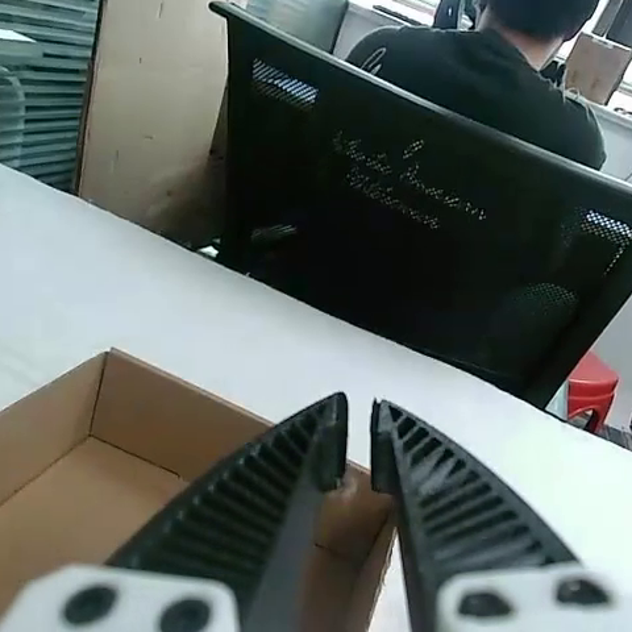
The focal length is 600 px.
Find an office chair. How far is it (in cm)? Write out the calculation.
Location: (450, 250)
Endpoints: (228, 138), (620, 308)
Apparent span = √((620 − 228)² + (308 − 138)²) = 427 px
Actual span ≈ 42.2 cm
Depth = focal length × actual span ÷ apparent span = 600 × 42.2 ÷ 427 = 59.3 cm
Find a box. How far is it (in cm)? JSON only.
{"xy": [67, 454], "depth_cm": 29.4}
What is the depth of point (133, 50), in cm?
88.8
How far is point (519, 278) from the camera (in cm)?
58.0
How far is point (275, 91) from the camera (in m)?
0.573
